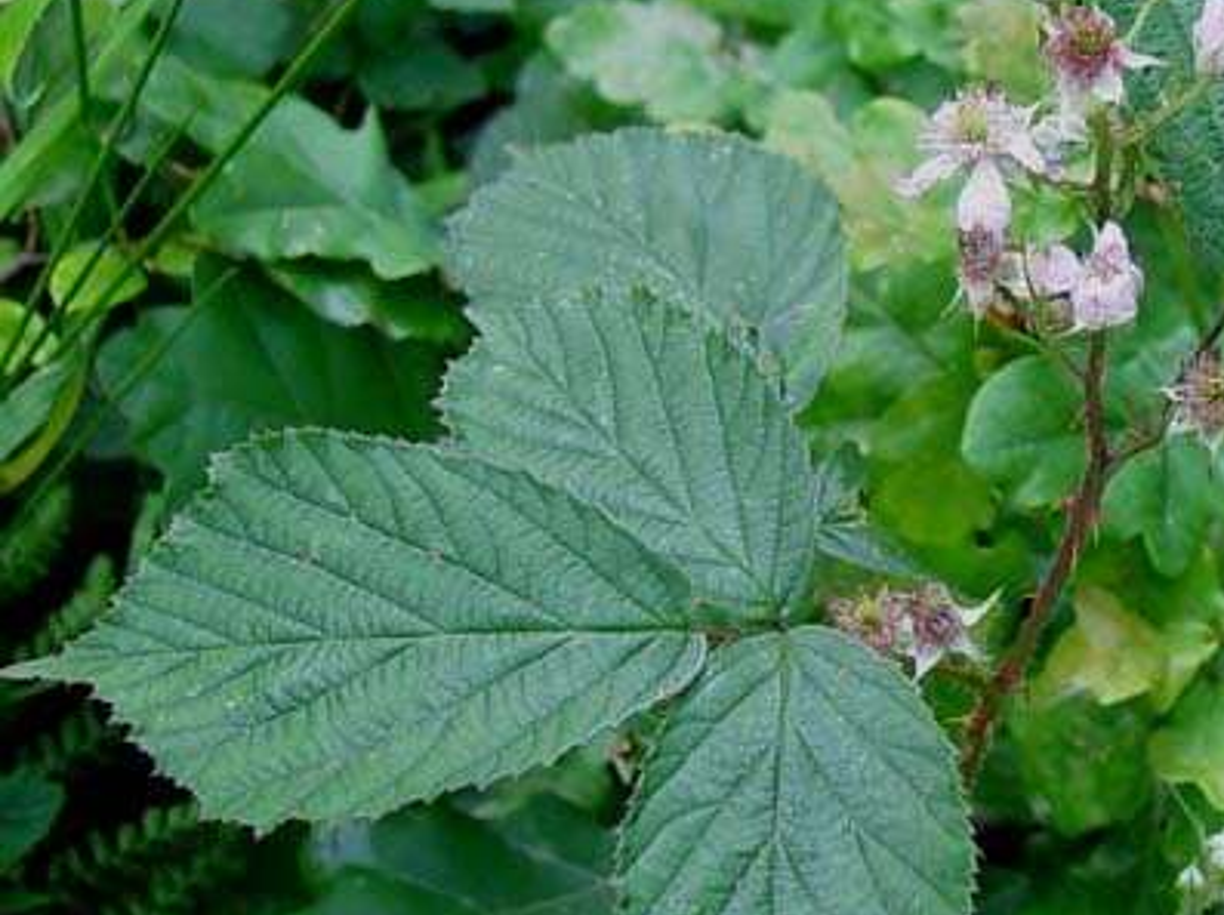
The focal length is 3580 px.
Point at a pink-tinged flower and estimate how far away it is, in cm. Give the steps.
Pixel: (975, 155)
Edges: (963, 232), (991, 87)
Span in pixels = √((991 - 963)² + (232 - 87)²) = 148 px
Actual span ≈ 2.0 cm
Distance from the camera = focal length × actual span / span in pixels = 3580 × 2.0 / 148 = 48.4 cm
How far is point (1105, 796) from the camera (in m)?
0.58
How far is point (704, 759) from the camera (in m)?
0.47
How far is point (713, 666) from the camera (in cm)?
47.9
